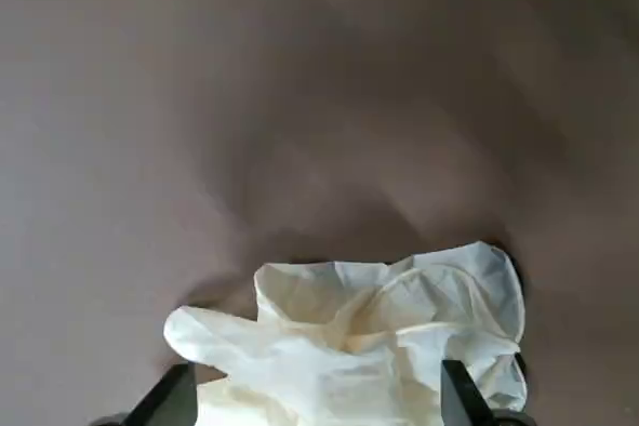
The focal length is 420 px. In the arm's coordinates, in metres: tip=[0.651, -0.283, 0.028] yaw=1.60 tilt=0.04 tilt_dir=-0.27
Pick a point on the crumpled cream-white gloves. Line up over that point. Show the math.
Crumpled cream-white gloves: at (355, 369)
Where the gripper would land: (322, 365)
Offset right in the picture: about 0.012 m
Offset up in the picture: about 0.001 m
Picture right, in the arm's axes = (cos(yaw), sin(yaw)) = (cos(1.60), sin(1.60)) = (-0.029, 1.000)
Picture up, in the arm's axes = (-sin(yaw), cos(yaw)) = (-1.000, -0.029)
Move = offset right * picture right + offset up * picture up = 0.012 * (-0.029, 1.000) + 0.001 * (-1.000, -0.029) = (-0.001, 0.012) m
New position = tip + move = (0.651, -0.283) + (-0.001, 0.012) = (0.650, -0.271) m
Length of the move = sqrt((-0.001)^2 + 0.012^2) = 0.012 m
Lined up before the move (within 0.02 m)? 0.012 < 0.02, so yes
